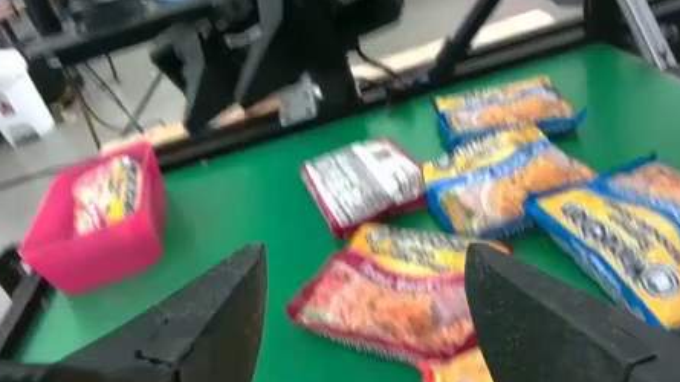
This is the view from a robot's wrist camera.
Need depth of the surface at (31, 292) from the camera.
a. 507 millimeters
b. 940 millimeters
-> a. 507 millimeters
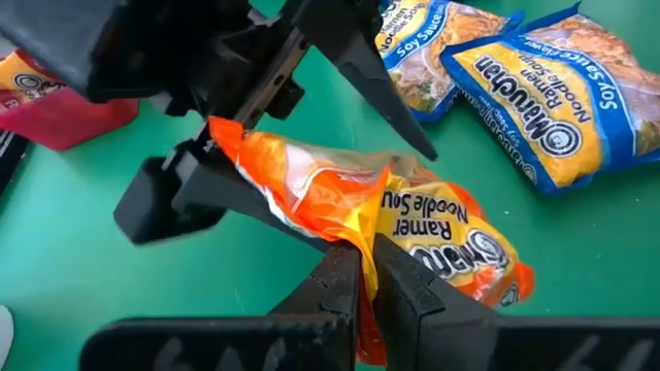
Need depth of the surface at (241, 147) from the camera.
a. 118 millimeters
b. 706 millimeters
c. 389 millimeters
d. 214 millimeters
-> a. 118 millimeters
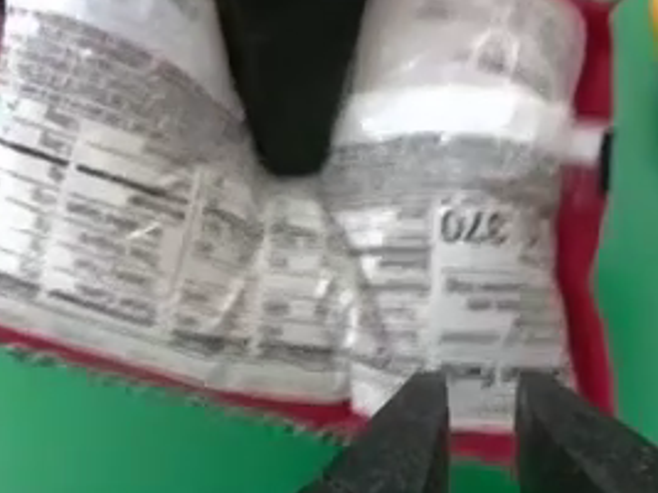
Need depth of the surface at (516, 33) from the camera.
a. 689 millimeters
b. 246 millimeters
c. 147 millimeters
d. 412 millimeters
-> c. 147 millimeters
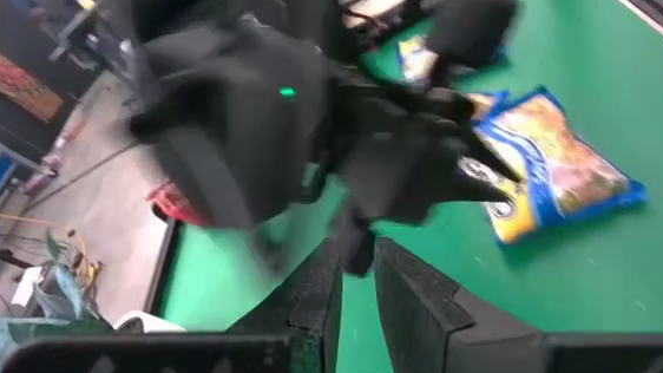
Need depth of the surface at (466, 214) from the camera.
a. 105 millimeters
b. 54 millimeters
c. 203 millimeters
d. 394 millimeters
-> d. 394 millimeters
